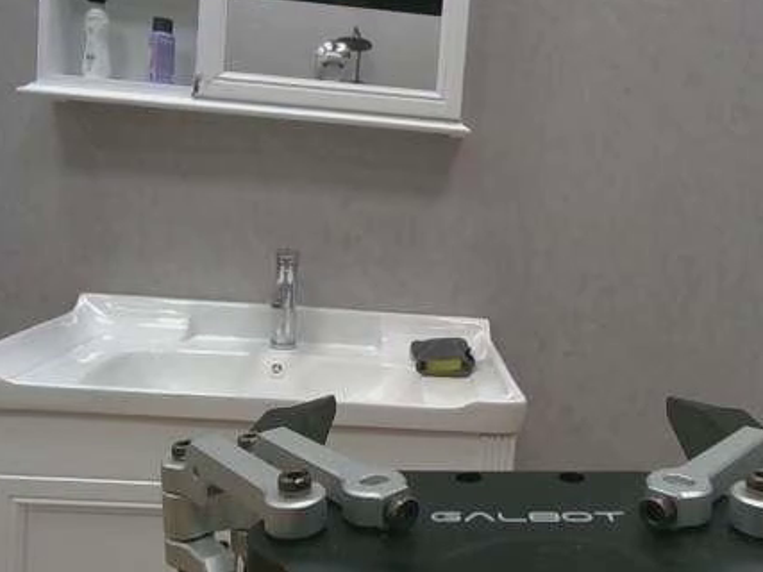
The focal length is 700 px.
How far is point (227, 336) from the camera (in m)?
1.262
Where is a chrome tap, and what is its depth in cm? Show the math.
Position in the image: (285, 329)
Endpoints: (283, 349), (285, 249)
Apparent span = sqrt((285 - 283)**2 + (349 - 249)**2) = 100 px
Real span ~ 17.6 cm
Distance from the camera = focal length * real span / apparent span = 700 * 17.6 / 100 = 123.2 cm
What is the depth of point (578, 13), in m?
1.199
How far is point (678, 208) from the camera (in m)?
1.298
